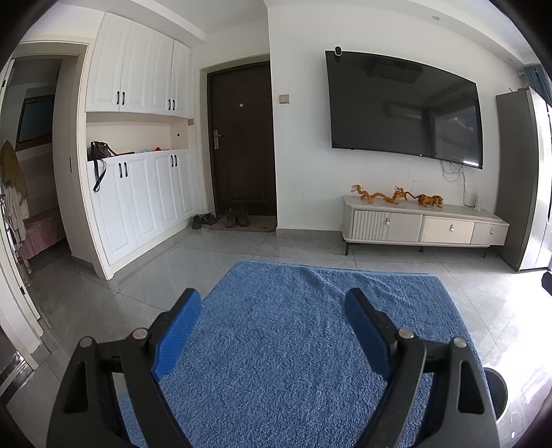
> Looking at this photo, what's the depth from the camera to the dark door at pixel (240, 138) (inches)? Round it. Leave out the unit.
92
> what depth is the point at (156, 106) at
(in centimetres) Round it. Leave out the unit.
158
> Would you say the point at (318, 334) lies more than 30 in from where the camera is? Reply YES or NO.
NO
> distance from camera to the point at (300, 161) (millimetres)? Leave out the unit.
1688
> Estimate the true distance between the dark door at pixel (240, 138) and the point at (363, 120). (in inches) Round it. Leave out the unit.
57
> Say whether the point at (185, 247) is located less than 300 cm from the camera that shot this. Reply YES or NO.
YES
